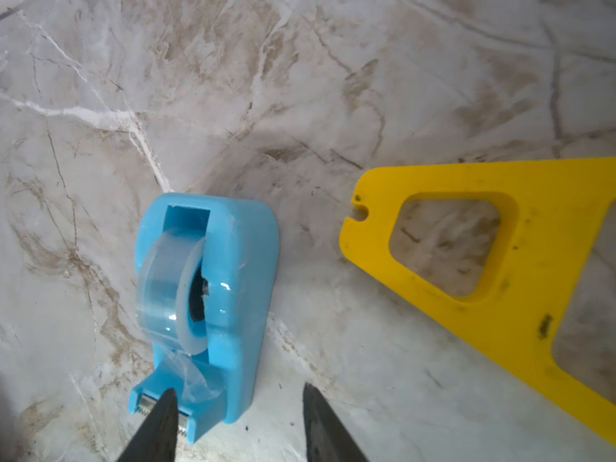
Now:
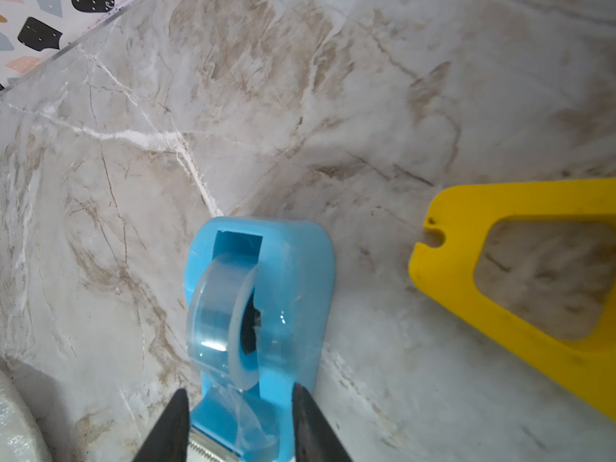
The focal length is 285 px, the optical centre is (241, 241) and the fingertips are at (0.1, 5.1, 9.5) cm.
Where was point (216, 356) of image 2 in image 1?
[164, 324]
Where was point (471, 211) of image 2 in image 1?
[388, 190]
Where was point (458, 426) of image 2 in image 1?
[378, 375]
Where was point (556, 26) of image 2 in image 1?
[457, 36]
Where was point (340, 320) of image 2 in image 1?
[283, 291]
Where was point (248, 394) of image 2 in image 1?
[197, 359]
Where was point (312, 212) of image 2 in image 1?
[260, 192]
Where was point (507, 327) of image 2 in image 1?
[414, 288]
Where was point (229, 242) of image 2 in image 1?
[180, 217]
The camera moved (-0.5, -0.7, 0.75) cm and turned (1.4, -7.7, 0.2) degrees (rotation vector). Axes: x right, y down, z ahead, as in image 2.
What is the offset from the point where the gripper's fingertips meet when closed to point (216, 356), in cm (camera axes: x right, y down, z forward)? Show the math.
Same point in image 1: (164, 324)
Lens distortion: small
Without the rotation = (164, 324) rotated by (-1.4, 7.7, -0.2) degrees = (204, 330)
Parallax in y = 330 - 356 = -26 px
Pixels from centre = 330 - 241 = 89 px
Depth = (focal length * move down - pixels from centre * move ahead) / parallax = (285 * (-0.7) - 89 * 0.75) / (-26) = (-199.5 - 66.75) / (-26) = -266.25 / (-26) = 10.2 cm
Right of the camera ≈ -0.9 cm
Down from the camera ≈ 3.9 cm
Offset = (right, down, depth) - fingertips = (-0.9, 3.9, 10.2) - (0.1, 5.1, 9.5) = (-1.0, -1.2, 0.7) cm
Would the fingertips close on that exact spot? maybe
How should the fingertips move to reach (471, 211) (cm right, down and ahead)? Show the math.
Same point in image 1: (388, 190)
Lens distortion: small
Without the rotation = (388, 190) rotated by (-1.4, 7.7, -0.2) degrees = (439, 193)
Parallax in x = 439 - 471 = -32 px
Pixels from centre = 439 - 241 = 198 px
Depth = (focal length * move right - pixels from centre * move ahead) / parallax = (285 * (-0.5) - 198 * 0.75) / (-32) = (-142.5 - 148.5) / (-32) = -291 / (-32) = 9.1 cm
Right of the camera = (x - centre x) * depth / focal length = (471 - 241) * 9.1 / 285 = 7.3 cm
Down from the camera = (y - centre y) * depth / focal length = (211 - 241) * 9.1 / 285 = -1.0 cm
Offset = (right, down, depth) - fingertips = (7.3, -1.0, 9.1) - (0.1, 5.1, 9.5) = (7.2, -6.1, -0.4) cm
Would the fingertips close on that exact spot? no
